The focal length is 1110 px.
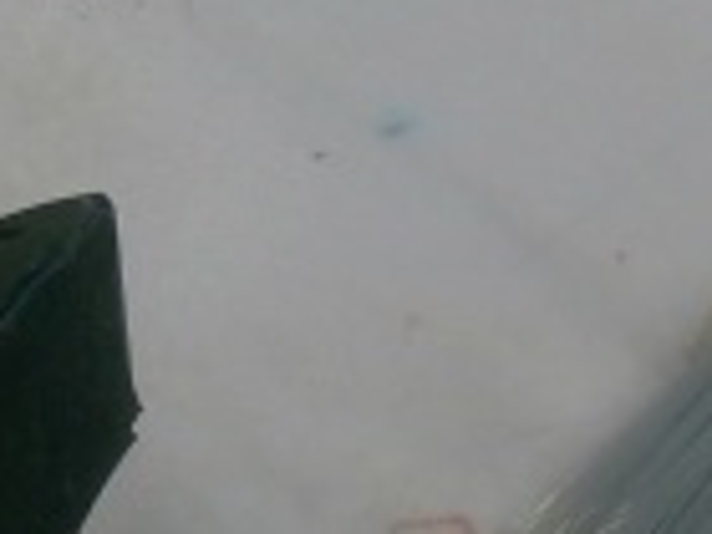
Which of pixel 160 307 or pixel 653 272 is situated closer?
pixel 160 307

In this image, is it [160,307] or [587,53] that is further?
[587,53]

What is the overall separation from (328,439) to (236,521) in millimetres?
22

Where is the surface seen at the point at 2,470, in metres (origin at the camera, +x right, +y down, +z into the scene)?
(-0.024, 0.014, 0.078)

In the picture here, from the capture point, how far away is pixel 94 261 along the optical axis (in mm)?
94

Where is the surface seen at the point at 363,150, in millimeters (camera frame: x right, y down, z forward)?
(2, -26, 245)

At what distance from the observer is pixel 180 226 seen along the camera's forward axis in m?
0.219

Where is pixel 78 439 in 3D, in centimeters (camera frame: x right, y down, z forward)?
(-2.2, 1.4, 9.1)

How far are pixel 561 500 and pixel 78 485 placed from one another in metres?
0.111

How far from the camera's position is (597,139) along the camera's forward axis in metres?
0.265

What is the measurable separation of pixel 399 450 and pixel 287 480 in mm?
20

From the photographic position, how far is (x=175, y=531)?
0.566 ft

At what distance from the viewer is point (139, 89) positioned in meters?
0.246

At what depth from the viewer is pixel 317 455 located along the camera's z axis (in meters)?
0.186

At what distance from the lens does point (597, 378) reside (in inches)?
8.23

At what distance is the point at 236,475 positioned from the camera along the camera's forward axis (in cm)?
18.1

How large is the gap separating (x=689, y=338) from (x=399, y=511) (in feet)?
0.253

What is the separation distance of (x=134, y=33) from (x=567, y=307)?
0.120m

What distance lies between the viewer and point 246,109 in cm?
24.9

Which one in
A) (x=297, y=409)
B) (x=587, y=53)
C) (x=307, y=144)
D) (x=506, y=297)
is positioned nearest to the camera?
(x=297, y=409)

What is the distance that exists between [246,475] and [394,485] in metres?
0.024

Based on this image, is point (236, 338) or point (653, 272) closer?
point (236, 338)

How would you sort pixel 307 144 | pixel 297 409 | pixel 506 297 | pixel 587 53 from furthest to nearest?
pixel 587 53
pixel 307 144
pixel 506 297
pixel 297 409
